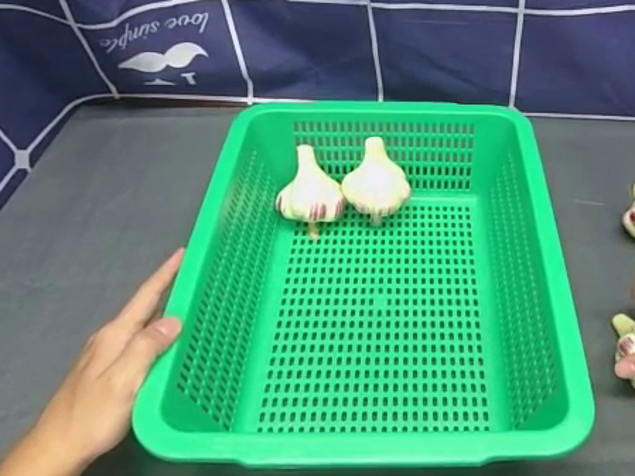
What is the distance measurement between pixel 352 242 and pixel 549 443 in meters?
0.286

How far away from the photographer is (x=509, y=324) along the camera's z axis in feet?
1.641

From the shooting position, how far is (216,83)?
75.2 cm

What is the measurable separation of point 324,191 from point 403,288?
0.118 meters

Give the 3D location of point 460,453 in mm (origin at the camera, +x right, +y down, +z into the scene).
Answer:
(79, 132, 367)

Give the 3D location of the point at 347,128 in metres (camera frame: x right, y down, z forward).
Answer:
(0.027, -0.113, 0.601)

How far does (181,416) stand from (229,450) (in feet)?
0.156

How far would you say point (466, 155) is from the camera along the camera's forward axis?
1.975ft

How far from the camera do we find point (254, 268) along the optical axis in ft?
1.849

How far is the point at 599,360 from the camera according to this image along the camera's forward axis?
19.75 inches

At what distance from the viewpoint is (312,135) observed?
1.989 feet

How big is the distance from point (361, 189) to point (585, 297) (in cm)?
22.6

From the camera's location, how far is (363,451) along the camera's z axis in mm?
375

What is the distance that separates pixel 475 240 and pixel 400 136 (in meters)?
0.129

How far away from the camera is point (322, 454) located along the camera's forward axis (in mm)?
379

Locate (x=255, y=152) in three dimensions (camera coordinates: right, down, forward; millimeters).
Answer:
(-54, -85, 590)

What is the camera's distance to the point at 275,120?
600mm
